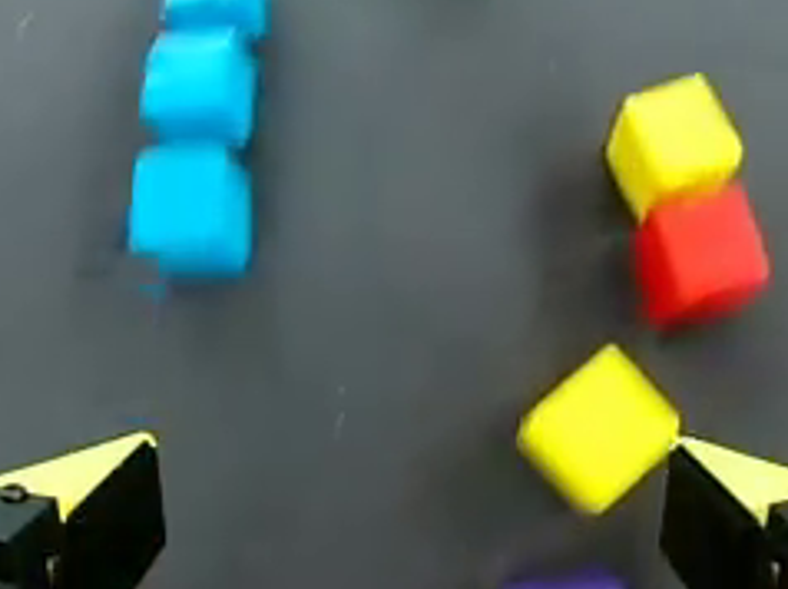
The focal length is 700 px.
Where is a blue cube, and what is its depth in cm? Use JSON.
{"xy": [190, 210], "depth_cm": 19.9}
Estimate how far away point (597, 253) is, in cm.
22.0
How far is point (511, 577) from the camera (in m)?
0.179
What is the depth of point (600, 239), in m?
0.221
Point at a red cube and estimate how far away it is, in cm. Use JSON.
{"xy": [696, 243], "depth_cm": 18.8}
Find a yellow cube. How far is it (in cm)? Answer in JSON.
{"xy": [600, 428], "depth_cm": 16.8}
